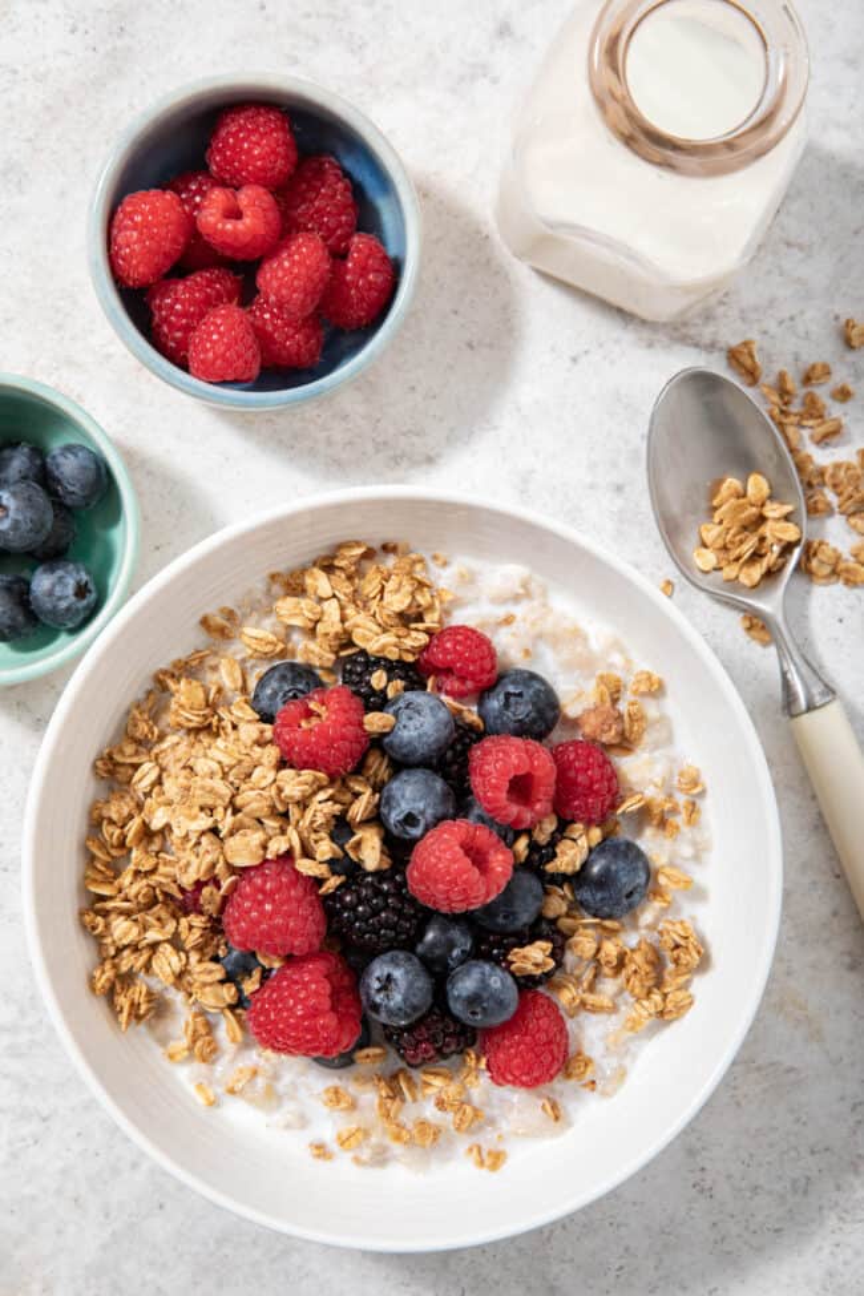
<question>how long is the spoon bowl at (x=706, y=456) actually, not in the image
Round it.</question>
<answer>2 inches.</answer>
<question>Guess how far the raspberry at (x=307, y=1008) is from the lens.
A) 16 inches
B) 170 inches
C) 35 inches
D) 78 inches</question>
<answer>A</answer>
<question>The raspberry at (x=307, y=1008): how wide? Round it.</question>
<answer>1 inch.</answer>
<question>For my lab report, what is the width of the white bowl at (x=279, y=1158)?
A) 12 inches
B) 20 inches
C) 35 inches
D) 7 inches</question>
<answer>D</answer>
